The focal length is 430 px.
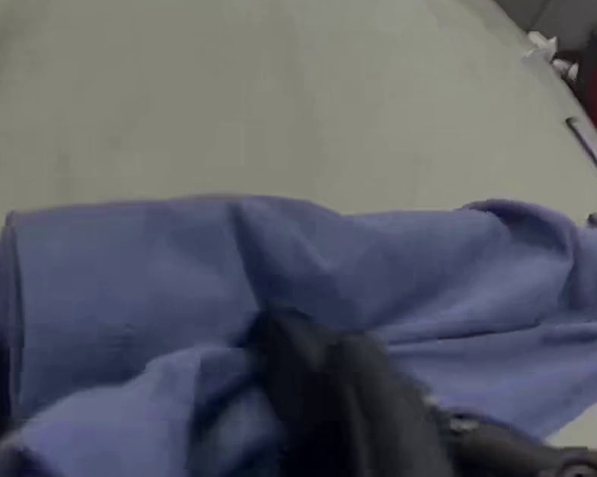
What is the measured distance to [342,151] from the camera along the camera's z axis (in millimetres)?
216

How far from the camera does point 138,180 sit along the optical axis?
140mm

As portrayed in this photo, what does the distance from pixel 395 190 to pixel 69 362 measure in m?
0.173

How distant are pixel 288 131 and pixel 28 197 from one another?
4.87 inches

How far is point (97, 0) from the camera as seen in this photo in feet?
0.583

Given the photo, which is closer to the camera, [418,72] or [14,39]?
[14,39]

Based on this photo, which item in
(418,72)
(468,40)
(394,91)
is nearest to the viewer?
(394,91)

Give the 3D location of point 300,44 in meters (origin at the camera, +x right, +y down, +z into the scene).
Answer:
(0.006, -0.121, 0.260)

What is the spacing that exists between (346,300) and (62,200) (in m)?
0.103

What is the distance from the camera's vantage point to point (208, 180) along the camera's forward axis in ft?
0.517

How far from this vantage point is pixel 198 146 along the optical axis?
6.43 inches

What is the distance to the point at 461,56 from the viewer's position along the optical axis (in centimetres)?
46.4

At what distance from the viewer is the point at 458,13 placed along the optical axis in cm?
63.9

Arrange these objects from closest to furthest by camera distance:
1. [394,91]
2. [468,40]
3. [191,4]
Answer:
1. [191,4]
2. [394,91]
3. [468,40]

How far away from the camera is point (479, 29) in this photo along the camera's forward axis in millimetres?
648

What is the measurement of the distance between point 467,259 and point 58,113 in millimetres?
180

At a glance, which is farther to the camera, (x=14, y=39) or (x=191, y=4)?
(x=191, y=4)

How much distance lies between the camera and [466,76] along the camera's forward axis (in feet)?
1.393

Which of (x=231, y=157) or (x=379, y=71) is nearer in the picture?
(x=231, y=157)

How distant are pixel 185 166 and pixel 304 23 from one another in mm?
185

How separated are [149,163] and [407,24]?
37.9 cm

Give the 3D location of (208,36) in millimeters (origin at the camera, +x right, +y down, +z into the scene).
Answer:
(-44, -107, 210)

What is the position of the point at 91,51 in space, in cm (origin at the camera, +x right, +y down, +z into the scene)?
(-8.6, -8.0, 15.8)
